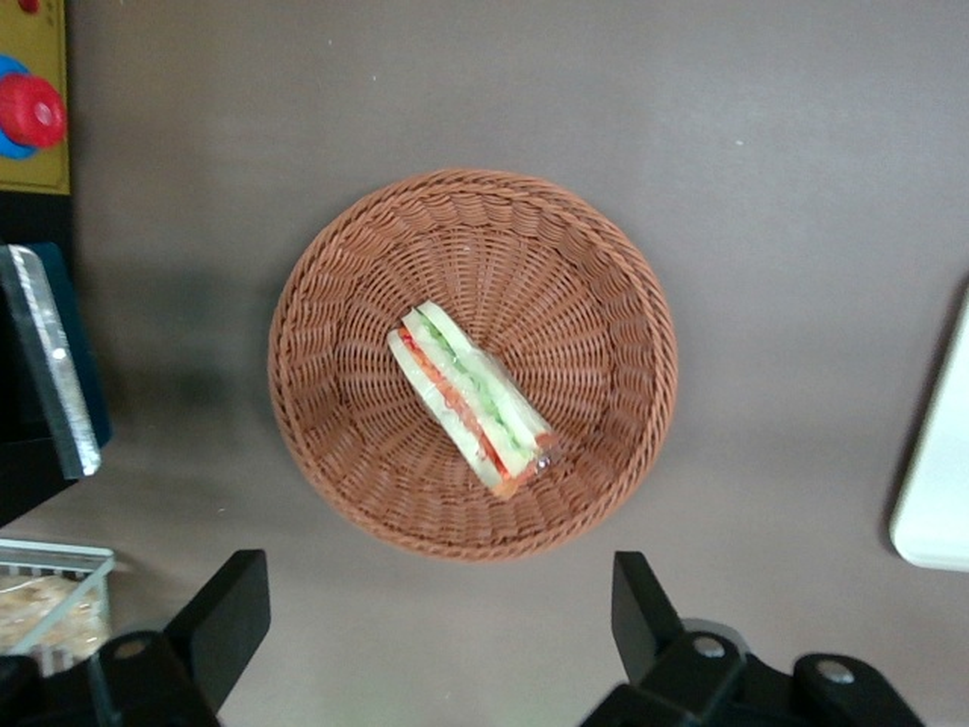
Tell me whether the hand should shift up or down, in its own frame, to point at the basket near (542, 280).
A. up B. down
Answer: A.
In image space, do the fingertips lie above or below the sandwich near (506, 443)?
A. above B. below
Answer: B.
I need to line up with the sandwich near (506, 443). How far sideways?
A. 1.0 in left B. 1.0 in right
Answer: B.
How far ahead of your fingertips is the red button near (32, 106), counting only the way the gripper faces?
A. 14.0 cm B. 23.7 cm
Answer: B.
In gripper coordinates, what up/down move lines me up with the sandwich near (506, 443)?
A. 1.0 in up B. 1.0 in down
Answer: B.
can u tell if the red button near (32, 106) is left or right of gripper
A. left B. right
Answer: A.
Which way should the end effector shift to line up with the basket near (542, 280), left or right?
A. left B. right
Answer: B.
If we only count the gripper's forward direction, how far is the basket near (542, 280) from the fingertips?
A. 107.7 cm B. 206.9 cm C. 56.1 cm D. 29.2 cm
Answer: D.
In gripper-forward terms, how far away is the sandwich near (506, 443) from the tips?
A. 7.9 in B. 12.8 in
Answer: A.
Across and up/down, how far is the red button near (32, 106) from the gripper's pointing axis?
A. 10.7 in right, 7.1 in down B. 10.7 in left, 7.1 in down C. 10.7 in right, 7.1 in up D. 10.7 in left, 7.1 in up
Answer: D.
